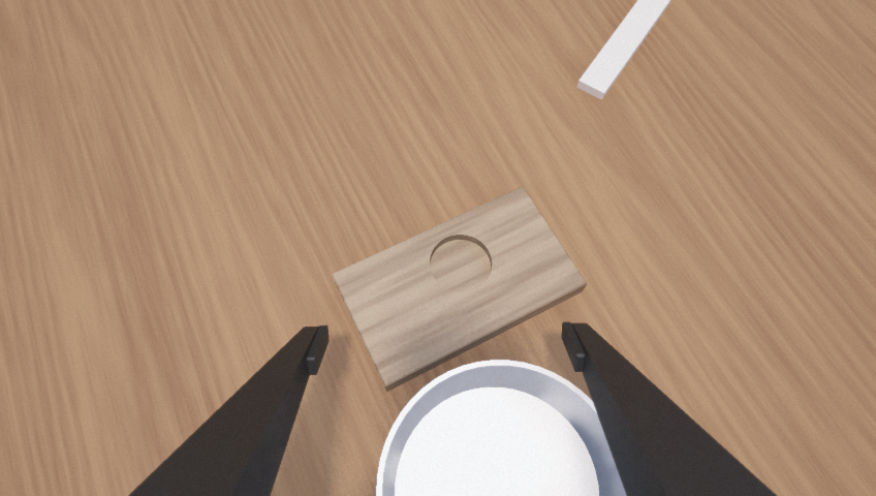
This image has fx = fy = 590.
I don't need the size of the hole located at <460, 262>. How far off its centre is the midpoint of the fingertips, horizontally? 3.2 cm
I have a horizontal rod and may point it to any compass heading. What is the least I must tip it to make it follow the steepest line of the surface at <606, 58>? 0°
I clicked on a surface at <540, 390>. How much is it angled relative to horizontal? 83°
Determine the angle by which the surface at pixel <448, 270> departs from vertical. 90°
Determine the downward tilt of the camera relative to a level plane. 66°
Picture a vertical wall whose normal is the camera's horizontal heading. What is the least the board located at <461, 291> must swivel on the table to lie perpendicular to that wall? 62°
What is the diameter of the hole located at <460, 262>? 2.2 cm
